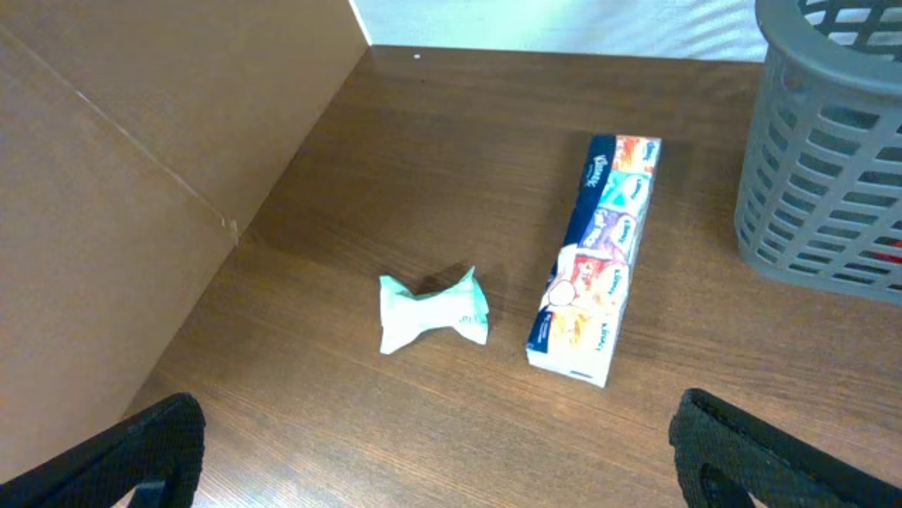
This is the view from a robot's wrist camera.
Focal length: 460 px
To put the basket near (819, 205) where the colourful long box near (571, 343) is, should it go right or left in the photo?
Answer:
left
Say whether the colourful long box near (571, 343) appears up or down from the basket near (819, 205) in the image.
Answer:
down
